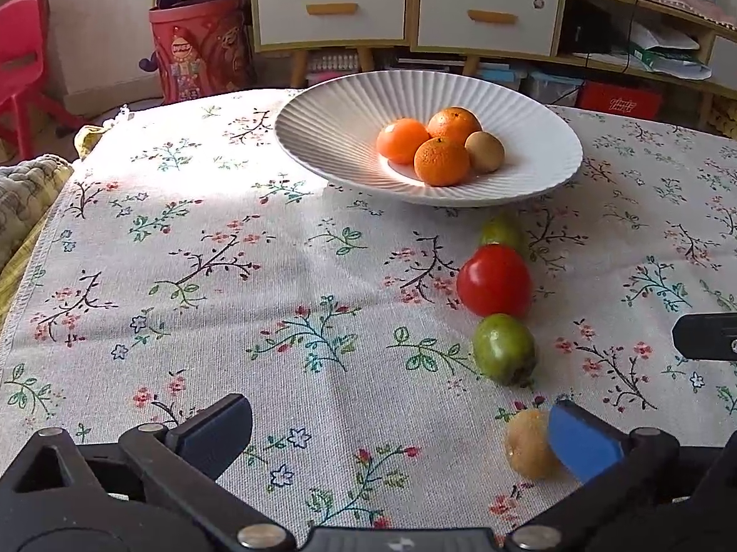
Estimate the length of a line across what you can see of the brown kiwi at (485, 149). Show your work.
Real span ≈ 3.0 cm
Edge pixels: (478, 131), (494, 172)
Span in the image = √((494 - 478)² + (172 - 131)²) = 44 px
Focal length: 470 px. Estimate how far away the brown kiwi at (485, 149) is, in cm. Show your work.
Depth = focal length × real span / span in the image = 470 × 3.0 / 44 = 32.0 cm
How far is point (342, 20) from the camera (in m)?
0.982
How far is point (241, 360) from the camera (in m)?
0.200
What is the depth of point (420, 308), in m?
0.229
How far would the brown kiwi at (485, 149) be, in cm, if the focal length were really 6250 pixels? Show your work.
Depth = focal length × real span / span in the image = 6250 × 3.0 / 44 = 426.1 cm
